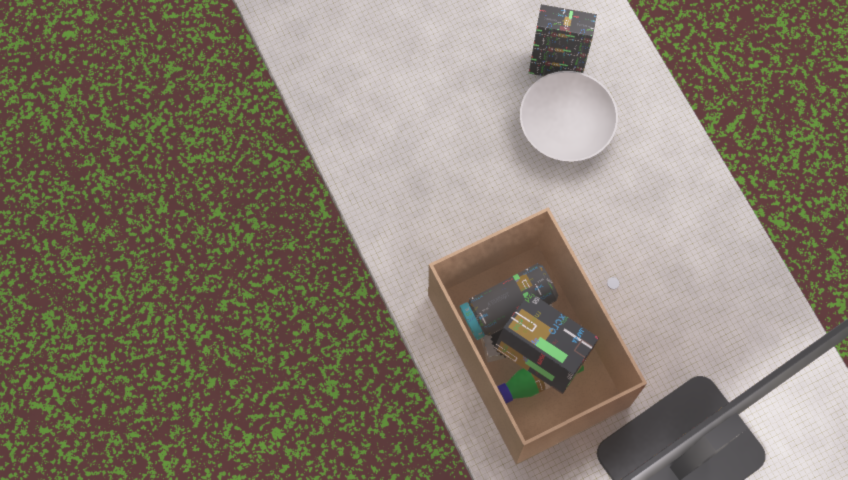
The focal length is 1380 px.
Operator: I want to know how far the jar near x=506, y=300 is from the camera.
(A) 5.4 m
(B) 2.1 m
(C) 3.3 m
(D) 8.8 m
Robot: (B) 2.1 m
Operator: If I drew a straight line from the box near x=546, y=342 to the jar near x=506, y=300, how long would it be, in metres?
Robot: 0.1 m
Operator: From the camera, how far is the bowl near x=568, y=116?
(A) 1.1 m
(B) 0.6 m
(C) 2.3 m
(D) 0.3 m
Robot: (C) 2.3 m
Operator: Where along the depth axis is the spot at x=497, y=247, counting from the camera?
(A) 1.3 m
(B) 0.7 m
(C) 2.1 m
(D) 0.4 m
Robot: (C) 2.1 m
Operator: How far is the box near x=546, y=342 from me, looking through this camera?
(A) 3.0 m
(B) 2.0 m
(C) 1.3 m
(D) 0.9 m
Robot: (B) 2.0 m
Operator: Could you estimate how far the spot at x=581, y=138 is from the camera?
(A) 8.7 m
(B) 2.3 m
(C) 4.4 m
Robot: (B) 2.3 m
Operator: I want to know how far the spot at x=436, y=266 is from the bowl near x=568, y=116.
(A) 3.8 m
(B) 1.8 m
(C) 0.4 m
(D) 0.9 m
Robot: (C) 0.4 m
